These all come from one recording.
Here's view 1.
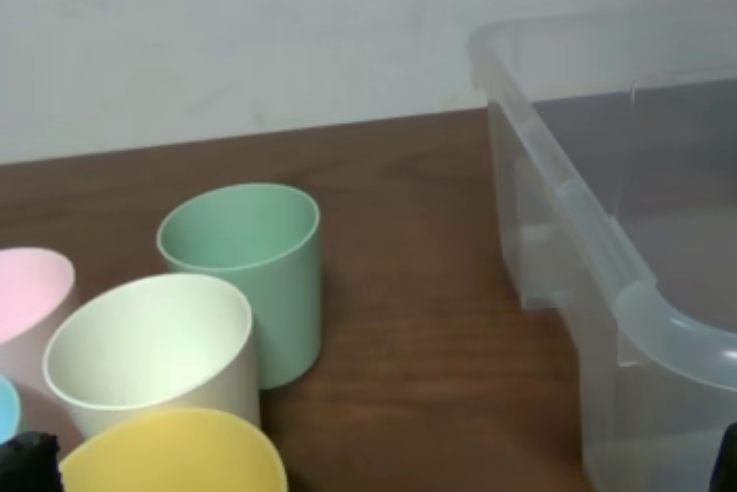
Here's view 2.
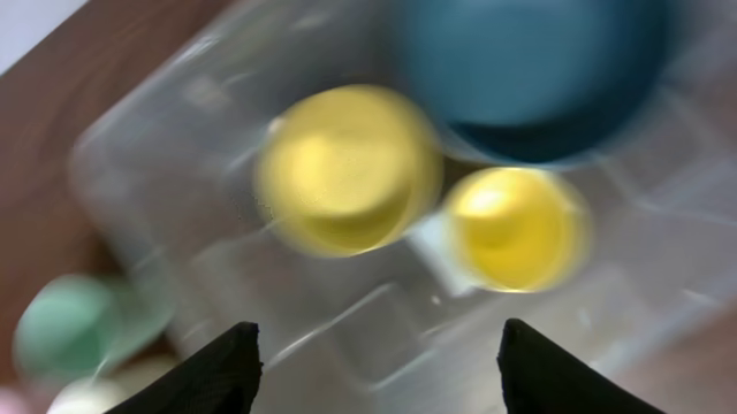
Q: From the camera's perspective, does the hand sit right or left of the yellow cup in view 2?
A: Left
